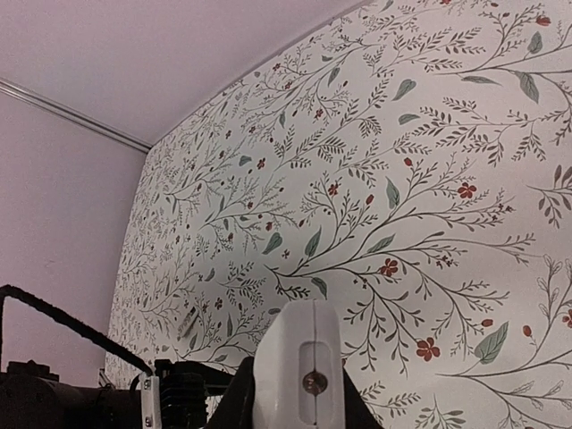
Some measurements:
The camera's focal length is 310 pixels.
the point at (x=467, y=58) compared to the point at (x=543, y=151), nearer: the point at (x=543, y=151)
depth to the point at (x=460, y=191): 218 millimeters
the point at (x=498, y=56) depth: 214 millimeters
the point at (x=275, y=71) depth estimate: 483 millimeters
